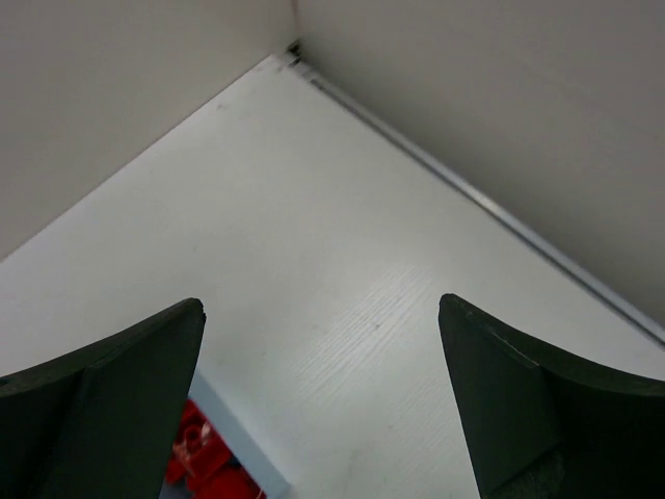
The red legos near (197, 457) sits 322 millimetres from the camera.
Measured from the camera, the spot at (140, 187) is 531 millimetres away.
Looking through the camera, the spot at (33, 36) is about 383 millimetres away.
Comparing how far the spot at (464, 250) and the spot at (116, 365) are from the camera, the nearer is the spot at (116, 365).
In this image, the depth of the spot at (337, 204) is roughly 494 millimetres.
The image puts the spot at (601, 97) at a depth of 328 millimetres.
